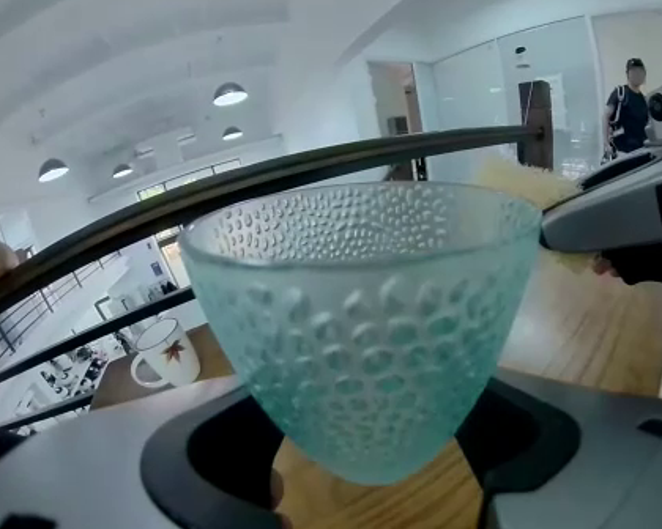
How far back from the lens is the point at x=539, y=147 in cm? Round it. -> about 96 centimeters
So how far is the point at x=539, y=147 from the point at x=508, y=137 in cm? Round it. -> about 42 centimeters
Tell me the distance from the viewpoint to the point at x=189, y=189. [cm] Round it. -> about 45 centimeters
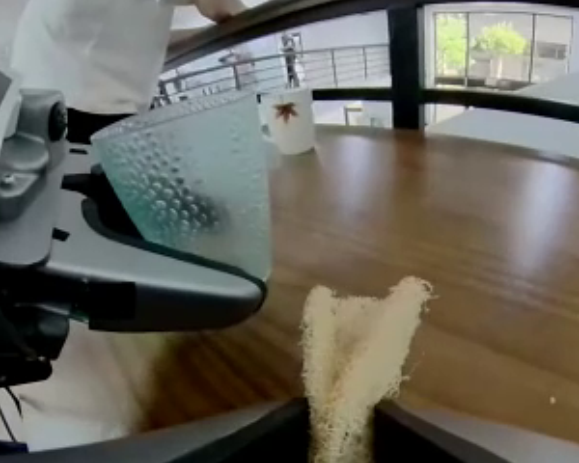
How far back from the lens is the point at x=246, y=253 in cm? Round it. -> about 14 centimeters
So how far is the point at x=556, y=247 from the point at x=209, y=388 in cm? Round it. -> about 26 centimeters
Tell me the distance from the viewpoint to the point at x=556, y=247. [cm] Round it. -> about 17 centimeters
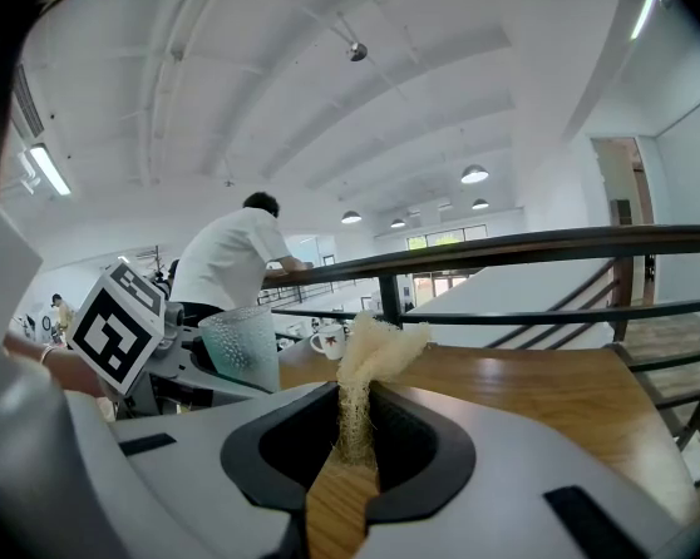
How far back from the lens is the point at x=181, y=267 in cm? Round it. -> about 72 centimeters
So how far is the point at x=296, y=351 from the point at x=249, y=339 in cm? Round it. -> about 54 centimeters
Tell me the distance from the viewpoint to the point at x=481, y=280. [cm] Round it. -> about 156 centimeters
